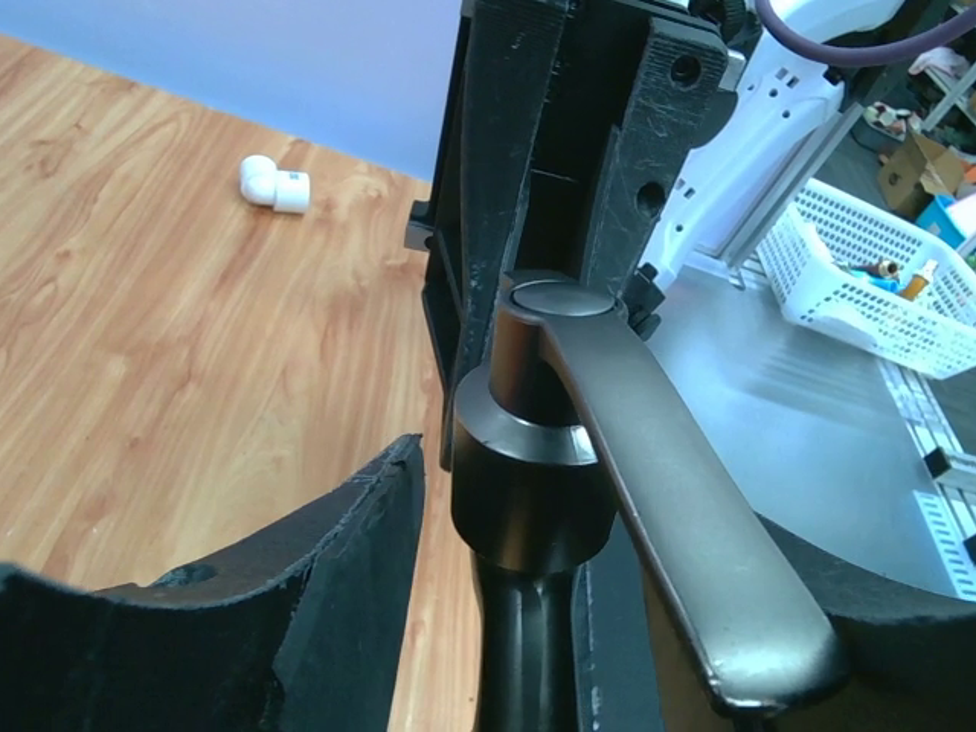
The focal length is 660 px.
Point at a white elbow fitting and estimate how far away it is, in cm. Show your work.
Pixel: (272, 186)
Edge pixels: (239, 173), (310, 197)
Size in the image = sqrt((310 - 239)^2 + (197 - 173)^2) = 75 px
Real size: about 6.5 cm
Distance = focal length * real size / size in the image = 660 * 6.5 / 75 = 57.2 cm
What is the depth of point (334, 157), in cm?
71.0
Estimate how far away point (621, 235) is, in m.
0.177
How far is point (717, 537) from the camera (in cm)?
6.4
